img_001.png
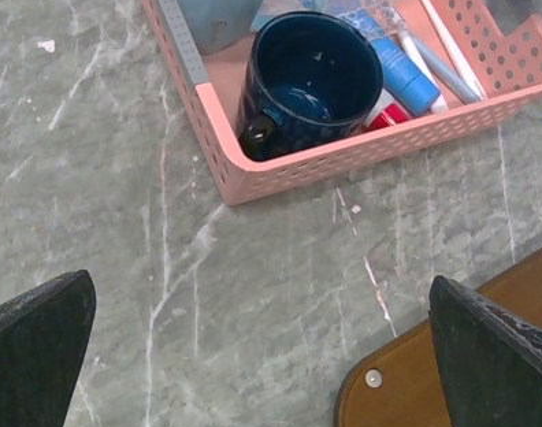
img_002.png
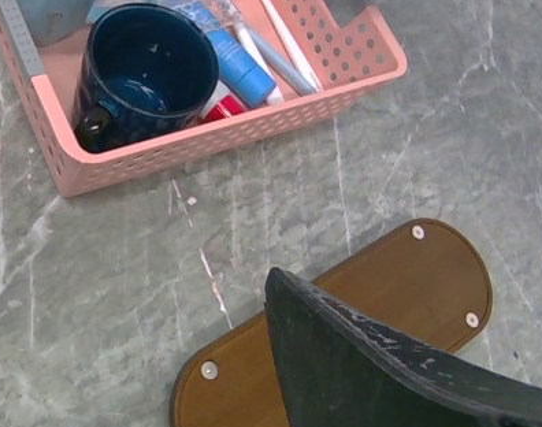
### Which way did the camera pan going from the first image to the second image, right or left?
right

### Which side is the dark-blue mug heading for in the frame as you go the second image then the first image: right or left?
right

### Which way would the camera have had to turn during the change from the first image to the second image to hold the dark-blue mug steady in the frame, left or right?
left

